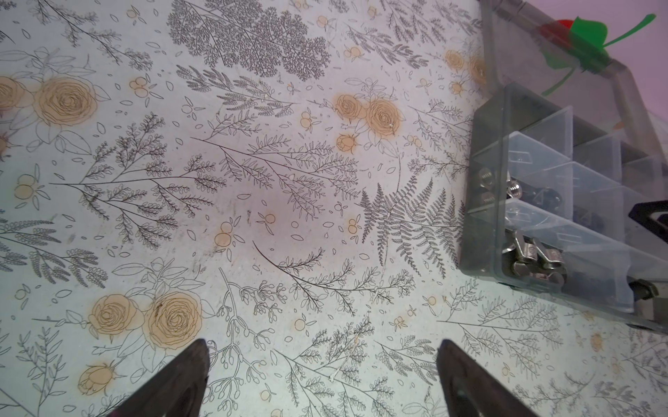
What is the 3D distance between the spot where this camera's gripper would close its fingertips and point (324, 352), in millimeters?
124

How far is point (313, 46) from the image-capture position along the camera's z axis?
0.831 ft

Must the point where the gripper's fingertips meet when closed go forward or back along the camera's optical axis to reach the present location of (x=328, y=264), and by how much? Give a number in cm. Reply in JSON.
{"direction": "forward", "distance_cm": 12.4}

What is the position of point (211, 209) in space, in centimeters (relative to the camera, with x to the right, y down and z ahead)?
(-9.7, -0.7, 20.0)

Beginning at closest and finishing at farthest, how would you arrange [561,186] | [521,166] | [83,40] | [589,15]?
1. [83,40]
2. [561,186]
3. [521,166]
4. [589,15]

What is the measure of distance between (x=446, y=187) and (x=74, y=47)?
367 millimetres

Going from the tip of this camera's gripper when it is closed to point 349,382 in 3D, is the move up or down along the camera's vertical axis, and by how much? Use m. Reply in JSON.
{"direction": "down", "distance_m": 0.083}

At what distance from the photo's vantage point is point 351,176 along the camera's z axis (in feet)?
0.78

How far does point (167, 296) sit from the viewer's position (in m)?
0.18

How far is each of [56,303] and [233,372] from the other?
0.13 meters

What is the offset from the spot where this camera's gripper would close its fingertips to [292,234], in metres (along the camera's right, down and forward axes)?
(-0.029, -0.038, 0.120)

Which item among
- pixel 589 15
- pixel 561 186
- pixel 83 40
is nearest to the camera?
pixel 83 40

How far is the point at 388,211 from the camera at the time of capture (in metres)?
0.24

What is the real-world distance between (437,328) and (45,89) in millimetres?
391

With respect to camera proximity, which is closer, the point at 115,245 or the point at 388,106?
the point at 115,245

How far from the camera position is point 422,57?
29.1cm

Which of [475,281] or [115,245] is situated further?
[475,281]

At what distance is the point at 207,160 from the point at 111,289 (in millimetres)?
116

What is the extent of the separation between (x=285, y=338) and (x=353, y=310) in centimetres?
6.4

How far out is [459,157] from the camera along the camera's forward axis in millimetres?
279

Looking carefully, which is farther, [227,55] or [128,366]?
[227,55]

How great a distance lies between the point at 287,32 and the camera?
0.25 meters

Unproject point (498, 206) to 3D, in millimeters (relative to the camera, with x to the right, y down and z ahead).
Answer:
(162, -11, 218)

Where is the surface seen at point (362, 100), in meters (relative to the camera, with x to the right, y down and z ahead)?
(0.042, -0.122, 0.257)

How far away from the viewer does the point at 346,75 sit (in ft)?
0.85

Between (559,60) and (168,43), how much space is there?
1.737 feet

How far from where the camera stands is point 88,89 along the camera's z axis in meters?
0.19
